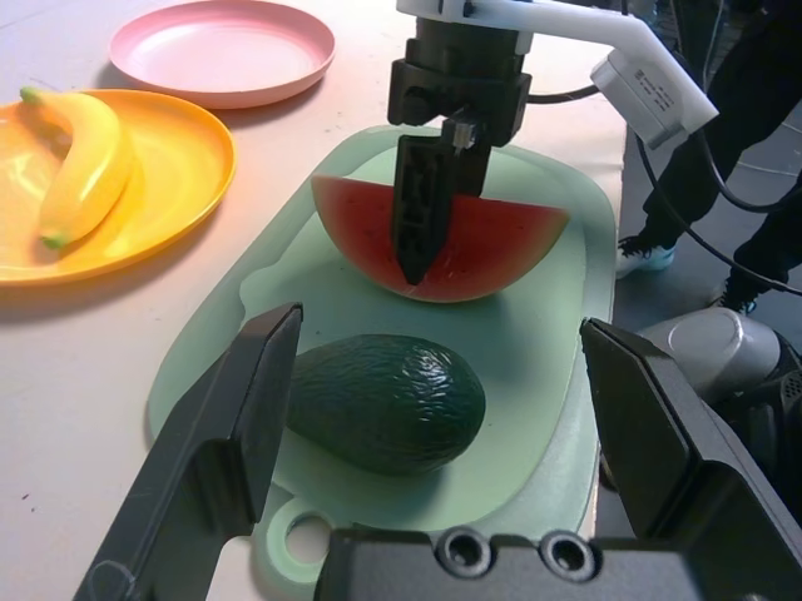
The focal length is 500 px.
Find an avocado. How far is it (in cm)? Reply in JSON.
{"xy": [394, 403], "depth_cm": 18.2}
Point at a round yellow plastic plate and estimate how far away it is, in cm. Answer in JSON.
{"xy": [184, 147], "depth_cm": 37.0}
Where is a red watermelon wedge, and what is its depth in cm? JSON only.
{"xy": [499, 238], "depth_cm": 25.3}
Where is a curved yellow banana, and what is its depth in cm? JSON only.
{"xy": [90, 180], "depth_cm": 30.6}
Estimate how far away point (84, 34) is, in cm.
48.0
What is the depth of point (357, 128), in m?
0.422
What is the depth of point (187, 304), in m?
0.289
